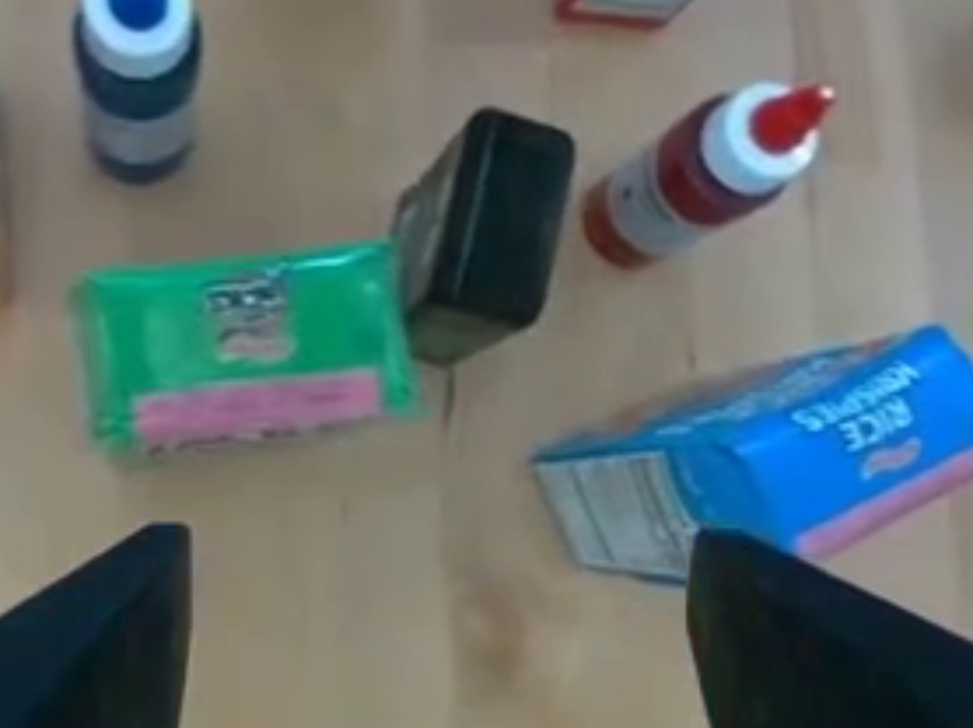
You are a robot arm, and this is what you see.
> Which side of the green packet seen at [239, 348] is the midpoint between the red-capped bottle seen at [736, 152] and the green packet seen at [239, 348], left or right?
Right.
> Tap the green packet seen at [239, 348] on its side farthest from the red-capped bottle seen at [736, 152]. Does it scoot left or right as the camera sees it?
Right.
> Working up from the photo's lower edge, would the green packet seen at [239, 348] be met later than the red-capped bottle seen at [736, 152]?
No.
